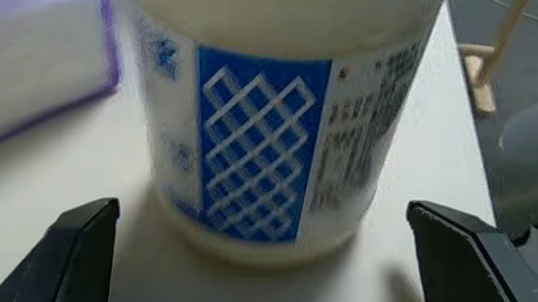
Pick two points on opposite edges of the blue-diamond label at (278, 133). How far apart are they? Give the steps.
Physical span ≈ 4.6 cm
Opposite edges: (149, 125), (389, 141)
Span in the image = √((389 - 149)² + (141 - 125)²) = 241 px
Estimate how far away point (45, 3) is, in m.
0.14
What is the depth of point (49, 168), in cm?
14.3
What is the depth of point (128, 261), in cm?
11.9
